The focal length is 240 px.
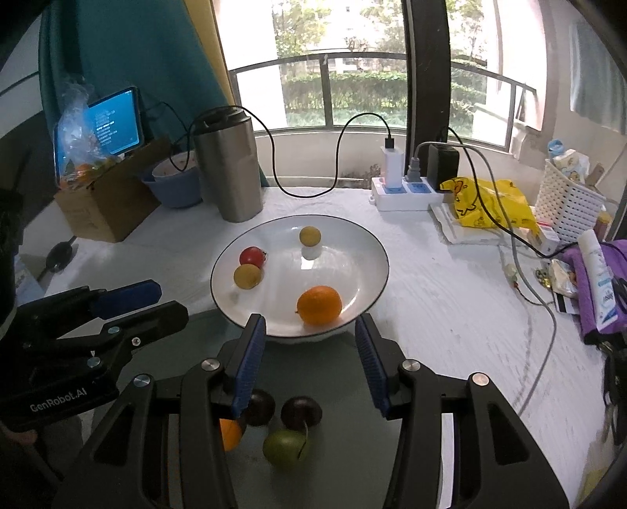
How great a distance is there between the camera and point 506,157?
1327 mm

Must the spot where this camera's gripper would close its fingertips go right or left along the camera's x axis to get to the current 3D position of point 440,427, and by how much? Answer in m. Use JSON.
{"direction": "right", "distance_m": 0.034}

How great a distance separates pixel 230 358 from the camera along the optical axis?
0.084m

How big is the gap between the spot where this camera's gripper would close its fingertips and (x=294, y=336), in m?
0.047

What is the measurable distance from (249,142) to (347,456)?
14.29 inches

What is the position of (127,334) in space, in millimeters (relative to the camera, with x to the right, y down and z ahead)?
(-92, 40, 91)

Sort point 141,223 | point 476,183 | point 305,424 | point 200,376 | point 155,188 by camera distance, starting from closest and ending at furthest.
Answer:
point 200,376 → point 305,424 → point 476,183 → point 155,188 → point 141,223

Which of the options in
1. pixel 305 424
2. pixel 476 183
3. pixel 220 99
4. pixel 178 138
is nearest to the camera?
pixel 305 424

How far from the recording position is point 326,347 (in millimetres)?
196

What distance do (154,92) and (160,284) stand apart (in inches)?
17.86

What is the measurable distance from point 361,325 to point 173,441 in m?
0.183

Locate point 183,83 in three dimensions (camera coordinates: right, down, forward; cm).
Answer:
(-24.5, -33.2, 33.1)

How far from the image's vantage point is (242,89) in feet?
5.157

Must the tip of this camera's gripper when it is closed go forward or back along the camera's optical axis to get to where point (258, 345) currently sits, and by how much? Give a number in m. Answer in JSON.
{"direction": "back", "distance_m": 0.027}

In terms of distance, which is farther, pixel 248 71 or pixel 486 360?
pixel 248 71

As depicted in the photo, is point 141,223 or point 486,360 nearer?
point 486,360

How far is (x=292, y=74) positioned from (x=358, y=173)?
0.947m

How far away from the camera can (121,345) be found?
0.085 meters

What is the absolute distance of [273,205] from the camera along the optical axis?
0.392m

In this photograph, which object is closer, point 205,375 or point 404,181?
point 205,375

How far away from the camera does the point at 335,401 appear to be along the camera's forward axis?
15.8 cm

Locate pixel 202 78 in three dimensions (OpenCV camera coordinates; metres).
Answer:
(-0.172, -0.283, 0.279)

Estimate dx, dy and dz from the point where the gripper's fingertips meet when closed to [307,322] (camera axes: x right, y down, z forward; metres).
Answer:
(-0.004, 0.019, 0.065)

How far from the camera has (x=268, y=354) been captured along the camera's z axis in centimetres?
19.4

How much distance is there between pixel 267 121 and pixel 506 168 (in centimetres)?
201.3

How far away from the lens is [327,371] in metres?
0.178

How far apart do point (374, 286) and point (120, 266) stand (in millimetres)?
380
